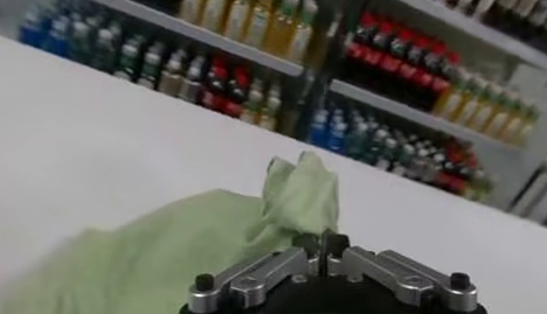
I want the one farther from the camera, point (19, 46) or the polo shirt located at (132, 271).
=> point (19, 46)
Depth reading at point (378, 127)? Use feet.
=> 5.1 ft
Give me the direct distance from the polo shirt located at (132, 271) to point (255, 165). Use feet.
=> 0.8 ft
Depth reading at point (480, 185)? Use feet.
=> 5.1 ft
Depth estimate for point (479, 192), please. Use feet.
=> 5.2 ft
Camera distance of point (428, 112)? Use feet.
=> 4.7 ft
